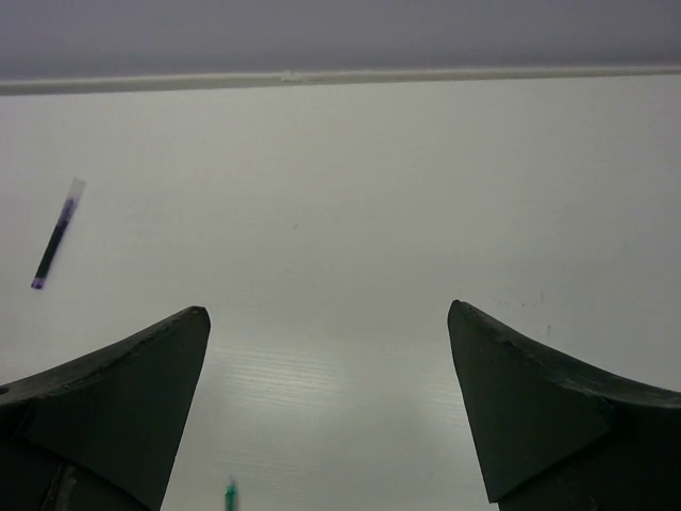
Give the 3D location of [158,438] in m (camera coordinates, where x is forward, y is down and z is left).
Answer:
(0.109, 0.047, 0.048)

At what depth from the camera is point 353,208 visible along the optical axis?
0.45 metres

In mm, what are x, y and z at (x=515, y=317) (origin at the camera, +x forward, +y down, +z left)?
(380, 54, -157)

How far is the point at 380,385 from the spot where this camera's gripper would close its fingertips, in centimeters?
24.9

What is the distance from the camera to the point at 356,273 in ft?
1.37

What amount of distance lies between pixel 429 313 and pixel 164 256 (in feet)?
0.95

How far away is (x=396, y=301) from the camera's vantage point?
1.320 ft

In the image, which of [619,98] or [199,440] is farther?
[619,98]

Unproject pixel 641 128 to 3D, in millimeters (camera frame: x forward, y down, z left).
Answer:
(431, -135, -310)

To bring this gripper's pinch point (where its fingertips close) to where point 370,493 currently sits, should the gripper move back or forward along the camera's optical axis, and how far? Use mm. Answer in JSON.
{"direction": "forward", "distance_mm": 197}

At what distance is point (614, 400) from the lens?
0.06 m

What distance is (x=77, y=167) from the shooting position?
522 mm

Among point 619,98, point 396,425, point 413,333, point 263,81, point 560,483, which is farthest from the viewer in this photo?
point 263,81

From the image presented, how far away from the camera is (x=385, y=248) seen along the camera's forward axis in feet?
1.39

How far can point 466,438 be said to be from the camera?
0.35 m

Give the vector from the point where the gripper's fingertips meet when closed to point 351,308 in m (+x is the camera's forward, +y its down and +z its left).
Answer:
(0.257, 0.029, -0.014)

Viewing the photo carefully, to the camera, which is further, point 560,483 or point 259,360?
point 259,360

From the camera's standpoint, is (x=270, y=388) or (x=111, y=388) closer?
(x=111, y=388)

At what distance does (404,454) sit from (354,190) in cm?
26.2

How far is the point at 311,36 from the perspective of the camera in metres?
0.48

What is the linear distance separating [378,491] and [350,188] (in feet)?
0.95

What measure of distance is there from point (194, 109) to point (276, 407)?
37.8 cm

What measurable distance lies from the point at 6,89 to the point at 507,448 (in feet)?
2.52

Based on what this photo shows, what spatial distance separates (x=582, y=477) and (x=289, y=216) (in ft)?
1.33

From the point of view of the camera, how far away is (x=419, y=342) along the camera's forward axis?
38.5cm

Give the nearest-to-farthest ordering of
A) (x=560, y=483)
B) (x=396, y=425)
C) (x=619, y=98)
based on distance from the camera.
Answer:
(x=560, y=483) < (x=396, y=425) < (x=619, y=98)

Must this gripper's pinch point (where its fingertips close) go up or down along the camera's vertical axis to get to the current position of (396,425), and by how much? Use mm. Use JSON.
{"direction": "down", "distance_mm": 125}
